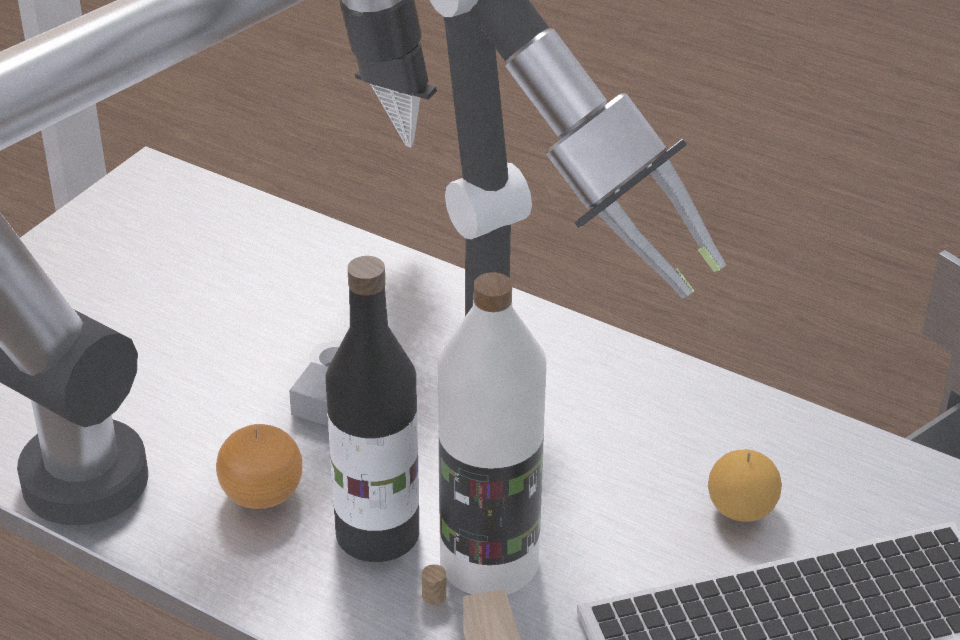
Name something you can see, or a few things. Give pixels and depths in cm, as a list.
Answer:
- bottle [373, 427]: 147.8 cm

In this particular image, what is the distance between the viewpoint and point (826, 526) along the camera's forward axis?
1.62 meters

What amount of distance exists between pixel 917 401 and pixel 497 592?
5.010 ft

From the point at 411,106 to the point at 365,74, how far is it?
0.06 m

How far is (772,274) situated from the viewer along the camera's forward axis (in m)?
3.11

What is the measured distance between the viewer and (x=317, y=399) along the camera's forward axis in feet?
5.58

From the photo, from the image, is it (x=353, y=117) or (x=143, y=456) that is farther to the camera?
(x=353, y=117)

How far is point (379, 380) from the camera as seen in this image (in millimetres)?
1458

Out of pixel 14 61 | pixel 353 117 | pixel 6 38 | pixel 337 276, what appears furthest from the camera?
pixel 6 38

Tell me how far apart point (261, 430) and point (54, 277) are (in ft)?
1.34

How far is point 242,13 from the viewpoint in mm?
1553

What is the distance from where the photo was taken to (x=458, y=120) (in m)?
1.61

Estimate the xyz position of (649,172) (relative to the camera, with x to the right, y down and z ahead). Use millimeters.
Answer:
(132, -115, 1391)

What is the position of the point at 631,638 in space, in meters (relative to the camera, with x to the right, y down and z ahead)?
(0.127, 0.266, 1.493)

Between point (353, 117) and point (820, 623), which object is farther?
point (353, 117)

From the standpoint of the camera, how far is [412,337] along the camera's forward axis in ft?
5.97

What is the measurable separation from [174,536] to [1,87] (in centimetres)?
45.8

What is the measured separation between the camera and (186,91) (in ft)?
11.67
